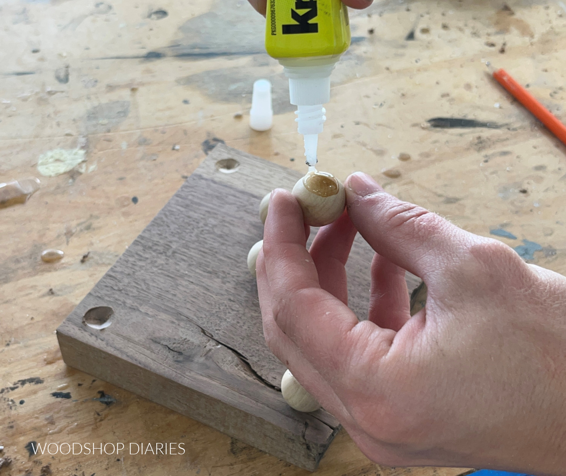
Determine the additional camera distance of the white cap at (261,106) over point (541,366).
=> roughly 18.7 centimeters
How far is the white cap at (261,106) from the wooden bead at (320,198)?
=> roughly 14.5 centimeters
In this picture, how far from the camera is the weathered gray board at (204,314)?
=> roughly 30.9 centimeters
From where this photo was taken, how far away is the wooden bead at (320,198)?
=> roughly 27.6 centimeters
